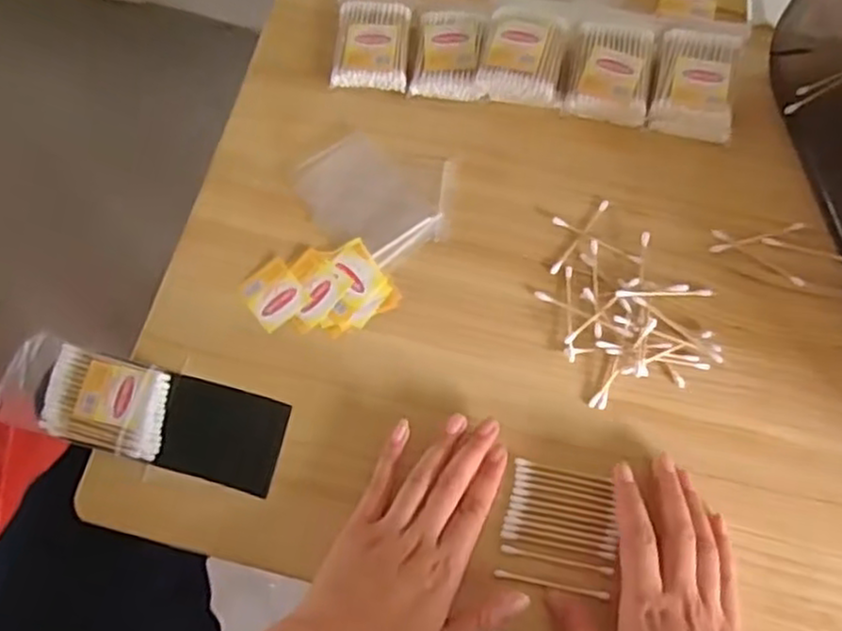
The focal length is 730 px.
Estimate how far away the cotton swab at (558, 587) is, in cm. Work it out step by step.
Edge pixels: (493, 572), (610, 597)
Actual span ~ 7.3 cm
Apparent span = sqrt((610 - 493)**2 + (597 - 572)**2) = 120 px
Depth = focal length * actual span / apparent span = 730 * 7.3 / 120 = 44.4 cm
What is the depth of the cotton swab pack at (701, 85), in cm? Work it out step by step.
Edge pixels: (701, 31), (687, 138)
Actual span ~ 8.1 cm
Apparent span = sqrt((701 - 687)**2 + (138 - 31)**2) = 108 px
Depth = focal length * actual span / apparent span = 730 * 8.1 / 108 = 54.8 cm
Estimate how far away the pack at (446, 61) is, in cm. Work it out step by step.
Edge pixels: (448, 10), (447, 100)
Actual span ~ 7.0 cm
Apparent span = sqrt((448 - 447)**2 + (100 - 10)**2) = 90 px
Depth = focal length * actual span / apparent span = 730 * 7.0 / 90 = 56.8 cm
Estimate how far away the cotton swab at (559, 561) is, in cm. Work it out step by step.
Edge pixels: (500, 547), (614, 572)
Actual span ~ 7.2 cm
Apparent span = sqrt((614 - 500)**2 + (572 - 547)**2) = 117 px
Depth = focal length * actual span / apparent span = 730 * 7.2 / 117 = 44.9 cm
